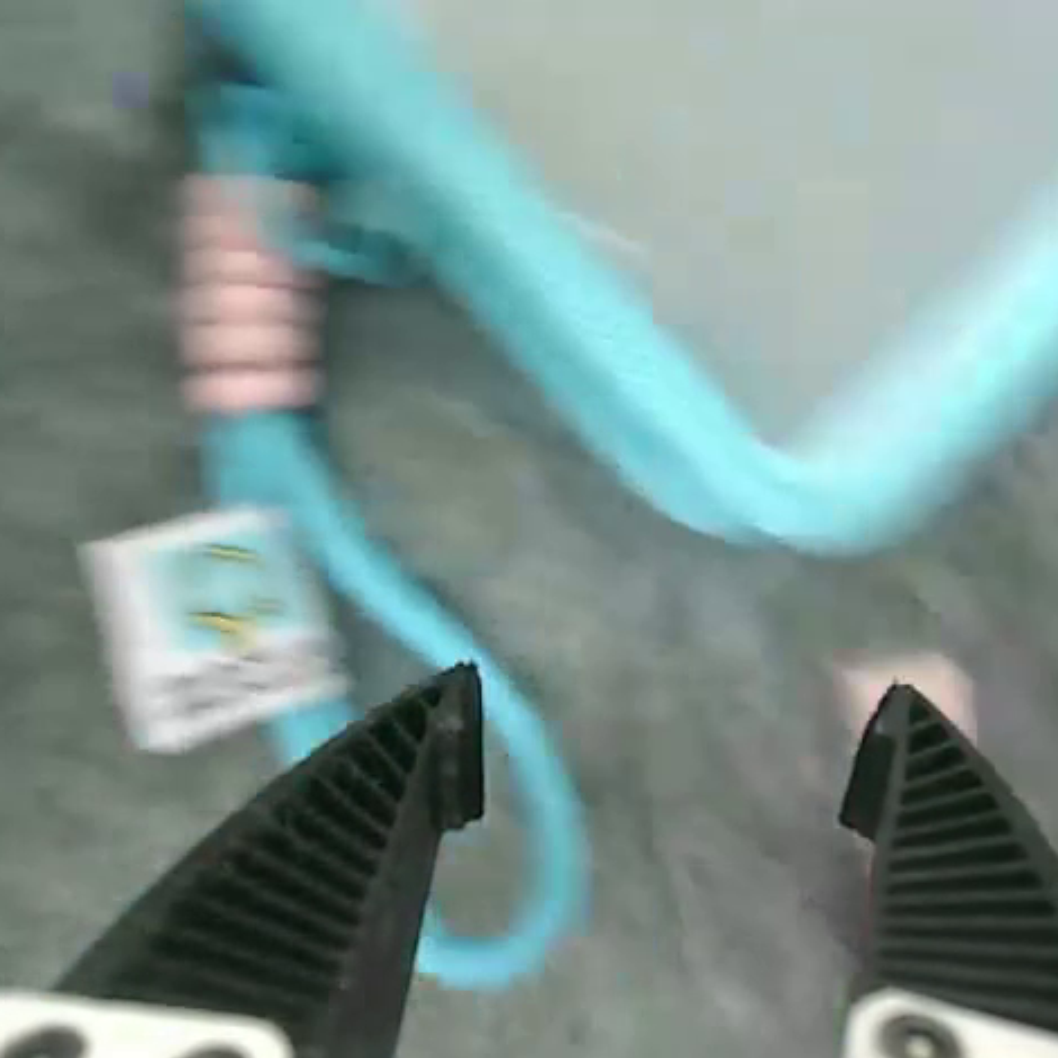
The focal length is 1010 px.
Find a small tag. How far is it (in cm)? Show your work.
Location: (208, 602)
Endpoints: (183, 519), (242, 724)
Span in the image = sqrt((242 - 183)^2 + (724 - 519)^2) = 213 px
Actual span ≈ 3.1 cm
Distance = focal length * actual span / span in the image = 1010 * 3.1 / 213 = 14.7 cm
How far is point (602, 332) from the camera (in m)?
0.135
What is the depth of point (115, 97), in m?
0.154
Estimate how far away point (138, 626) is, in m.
0.144
